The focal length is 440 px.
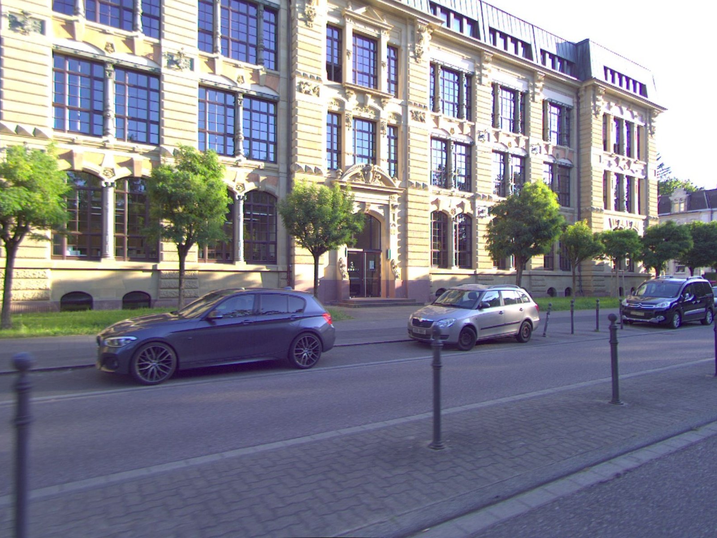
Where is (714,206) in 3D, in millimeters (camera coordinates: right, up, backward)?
(45337, 7574, -58774)

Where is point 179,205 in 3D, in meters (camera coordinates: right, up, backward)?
(-5.70, 1.94, -13.79)

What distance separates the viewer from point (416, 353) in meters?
9.61

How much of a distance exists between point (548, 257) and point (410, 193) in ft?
61.5

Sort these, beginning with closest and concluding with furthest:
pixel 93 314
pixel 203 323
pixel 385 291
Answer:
pixel 203 323 → pixel 93 314 → pixel 385 291

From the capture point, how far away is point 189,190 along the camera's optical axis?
12.8 meters

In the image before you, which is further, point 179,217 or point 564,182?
point 564,182

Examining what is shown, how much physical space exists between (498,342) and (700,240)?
30.7m

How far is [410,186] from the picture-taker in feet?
85.7

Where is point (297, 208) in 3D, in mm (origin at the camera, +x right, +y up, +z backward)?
(-2214, 2090, -15868)

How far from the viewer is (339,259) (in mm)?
23277

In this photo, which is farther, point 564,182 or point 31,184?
point 564,182

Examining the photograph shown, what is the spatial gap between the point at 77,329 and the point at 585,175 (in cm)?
3639

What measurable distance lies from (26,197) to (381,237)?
1720cm

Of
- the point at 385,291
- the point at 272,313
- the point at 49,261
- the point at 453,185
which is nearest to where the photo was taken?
the point at 272,313

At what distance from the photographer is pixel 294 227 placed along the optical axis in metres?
16.7

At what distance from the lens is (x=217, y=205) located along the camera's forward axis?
14.4 m

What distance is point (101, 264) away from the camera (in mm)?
17512

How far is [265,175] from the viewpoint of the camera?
21783mm

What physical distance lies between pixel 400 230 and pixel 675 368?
750 inches

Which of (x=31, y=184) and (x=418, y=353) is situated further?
(x=31, y=184)

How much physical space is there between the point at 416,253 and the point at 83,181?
1788 centimetres

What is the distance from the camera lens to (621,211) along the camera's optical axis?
38681mm
